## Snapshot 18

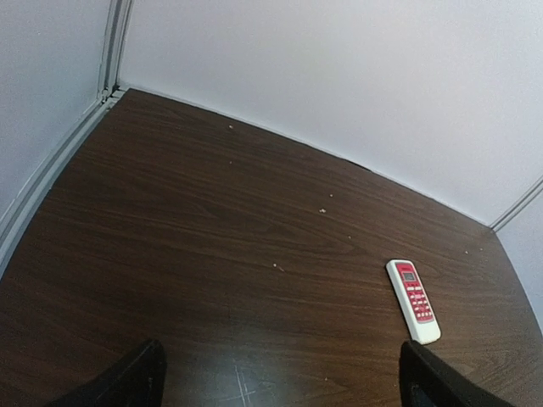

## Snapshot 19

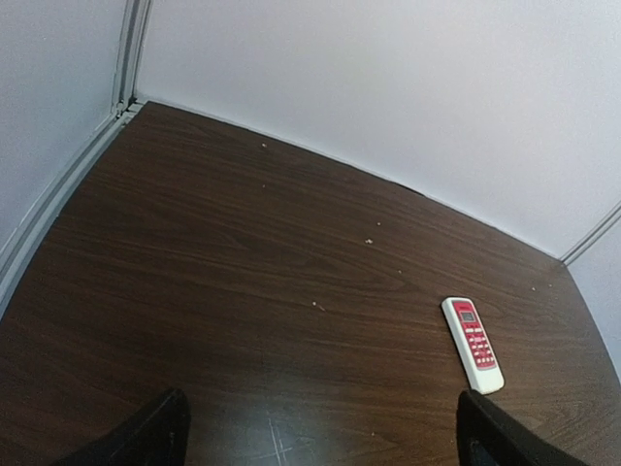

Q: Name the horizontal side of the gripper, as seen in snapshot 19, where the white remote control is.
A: right
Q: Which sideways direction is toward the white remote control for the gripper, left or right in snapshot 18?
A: right
